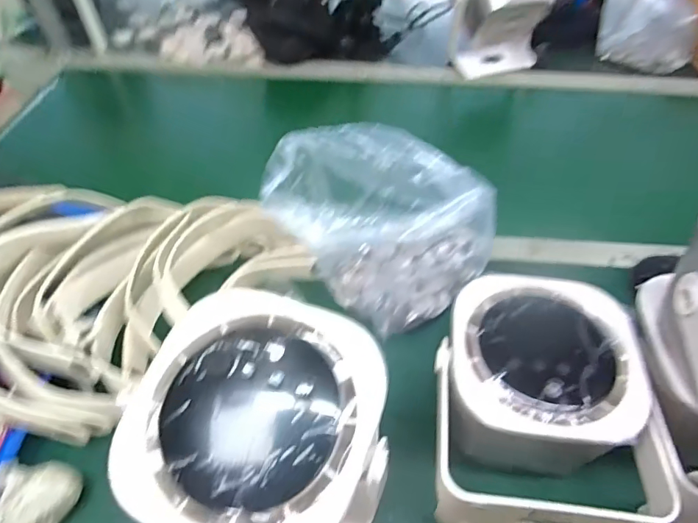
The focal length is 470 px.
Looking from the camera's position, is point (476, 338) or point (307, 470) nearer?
point (307, 470)

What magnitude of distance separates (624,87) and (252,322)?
2.919ft

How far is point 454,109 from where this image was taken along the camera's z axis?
967 mm

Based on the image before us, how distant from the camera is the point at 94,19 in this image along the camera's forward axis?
34.83 inches

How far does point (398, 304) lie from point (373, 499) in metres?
0.188

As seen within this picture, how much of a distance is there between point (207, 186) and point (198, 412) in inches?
27.93

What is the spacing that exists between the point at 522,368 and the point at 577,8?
2.858ft

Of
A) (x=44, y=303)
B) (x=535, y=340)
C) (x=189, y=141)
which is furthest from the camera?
(x=189, y=141)

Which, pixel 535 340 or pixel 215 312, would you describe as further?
pixel 535 340

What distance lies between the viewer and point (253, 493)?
245mm

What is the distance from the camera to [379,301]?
18.55 inches

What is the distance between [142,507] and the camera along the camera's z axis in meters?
0.251

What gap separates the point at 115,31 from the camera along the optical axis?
956 mm

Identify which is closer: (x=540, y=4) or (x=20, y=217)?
(x=20, y=217)

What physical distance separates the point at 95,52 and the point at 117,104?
9.7 centimetres

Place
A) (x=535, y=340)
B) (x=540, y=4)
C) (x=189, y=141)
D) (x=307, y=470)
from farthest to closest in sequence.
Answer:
(x=189, y=141) > (x=540, y=4) > (x=535, y=340) > (x=307, y=470)

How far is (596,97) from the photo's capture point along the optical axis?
895 mm

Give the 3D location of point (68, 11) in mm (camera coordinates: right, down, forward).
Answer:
(-503, -449, 892)

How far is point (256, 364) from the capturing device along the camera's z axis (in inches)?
10.94

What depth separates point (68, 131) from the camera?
91.8cm

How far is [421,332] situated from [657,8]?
804 millimetres

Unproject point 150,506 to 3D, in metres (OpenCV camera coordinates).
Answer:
(-0.106, 0.132, 0.252)

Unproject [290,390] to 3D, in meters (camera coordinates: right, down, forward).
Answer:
(-0.033, 0.075, 0.269)
